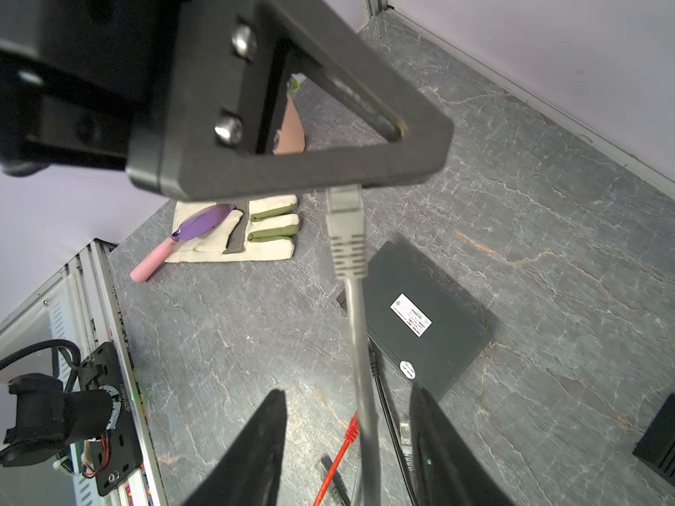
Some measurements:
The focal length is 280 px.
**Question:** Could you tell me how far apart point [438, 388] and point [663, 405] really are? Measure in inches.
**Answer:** 8.0 inches

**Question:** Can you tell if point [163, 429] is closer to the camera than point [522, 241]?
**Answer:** no

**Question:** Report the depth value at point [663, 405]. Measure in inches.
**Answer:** 10.3 inches

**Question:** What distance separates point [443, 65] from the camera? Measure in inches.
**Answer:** 17.7 inches

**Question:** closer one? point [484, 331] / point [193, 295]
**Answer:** point [484, 331]

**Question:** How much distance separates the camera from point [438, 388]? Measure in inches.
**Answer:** 12.0 inches

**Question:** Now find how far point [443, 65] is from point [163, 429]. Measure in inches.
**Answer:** 26.6 inches

